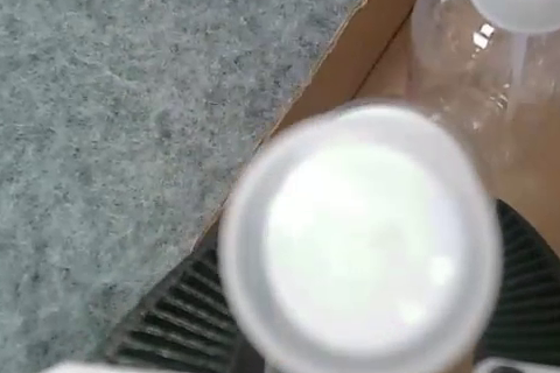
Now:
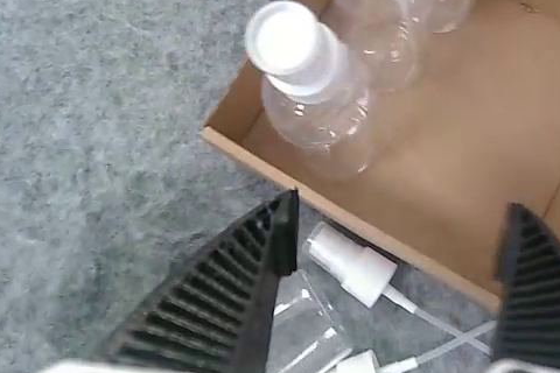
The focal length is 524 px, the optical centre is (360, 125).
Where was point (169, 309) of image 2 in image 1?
on the gripper
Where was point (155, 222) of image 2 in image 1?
hidden
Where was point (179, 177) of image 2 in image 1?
hidden
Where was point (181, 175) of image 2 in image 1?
hidden
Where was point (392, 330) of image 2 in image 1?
out of view
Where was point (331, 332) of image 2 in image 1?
out of view
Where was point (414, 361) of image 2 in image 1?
out of view
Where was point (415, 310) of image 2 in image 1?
out of view
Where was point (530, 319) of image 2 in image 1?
on the gripper
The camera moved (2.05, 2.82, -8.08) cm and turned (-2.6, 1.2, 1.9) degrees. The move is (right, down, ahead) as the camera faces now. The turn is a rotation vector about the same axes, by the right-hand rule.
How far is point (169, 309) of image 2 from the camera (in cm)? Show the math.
Match in image 1: it moves with the camera, so can't triangulate
Estimated depth ≈ 9.0 cm
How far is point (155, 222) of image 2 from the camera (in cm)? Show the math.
Match in image 1: hidden, so can't triangulate
Estimated depth ≈ 26.4 cm
